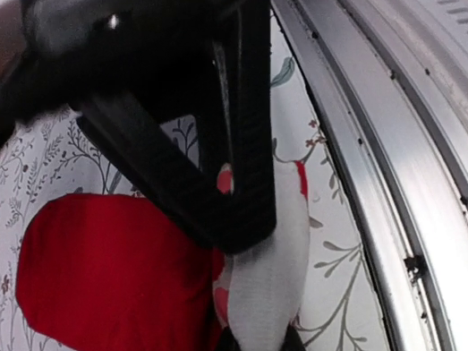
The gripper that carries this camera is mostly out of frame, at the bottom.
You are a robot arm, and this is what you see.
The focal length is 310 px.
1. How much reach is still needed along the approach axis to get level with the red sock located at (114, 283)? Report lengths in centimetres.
3.2 centimetres
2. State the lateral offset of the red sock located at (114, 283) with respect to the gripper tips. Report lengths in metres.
left by 0.069 metres
